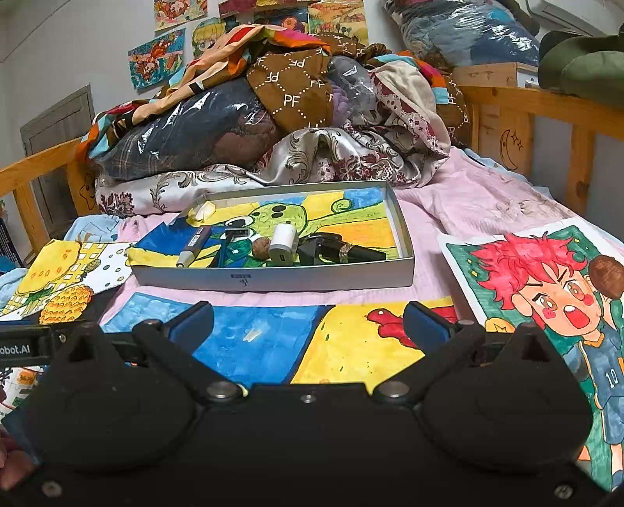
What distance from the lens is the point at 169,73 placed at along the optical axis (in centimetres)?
126.4

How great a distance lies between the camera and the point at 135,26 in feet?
3.640

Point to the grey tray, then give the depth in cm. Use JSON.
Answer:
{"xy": [273, 279], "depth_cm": 32.4}

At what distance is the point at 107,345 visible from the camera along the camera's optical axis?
6.1 centimetres

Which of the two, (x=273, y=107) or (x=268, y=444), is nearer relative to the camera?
(x=268, y=444)

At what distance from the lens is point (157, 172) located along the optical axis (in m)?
0.594

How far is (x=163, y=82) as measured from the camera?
1288mm

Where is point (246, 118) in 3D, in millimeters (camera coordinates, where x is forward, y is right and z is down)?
(567, -138, -266)

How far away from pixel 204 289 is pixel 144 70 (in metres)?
1.630

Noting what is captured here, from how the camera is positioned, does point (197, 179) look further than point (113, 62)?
No

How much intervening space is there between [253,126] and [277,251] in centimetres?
35.6

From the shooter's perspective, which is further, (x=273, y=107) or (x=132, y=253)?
(x=273, y=107)

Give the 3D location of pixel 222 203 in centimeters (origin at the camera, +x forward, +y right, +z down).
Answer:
(55.5, -17.7, -7.9)

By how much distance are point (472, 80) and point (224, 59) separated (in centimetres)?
74.5

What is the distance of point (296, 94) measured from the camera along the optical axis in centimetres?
57.7

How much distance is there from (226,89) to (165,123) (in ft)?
0.515

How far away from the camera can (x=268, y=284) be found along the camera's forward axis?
32.8 cm

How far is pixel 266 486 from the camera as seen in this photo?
1.25 inches
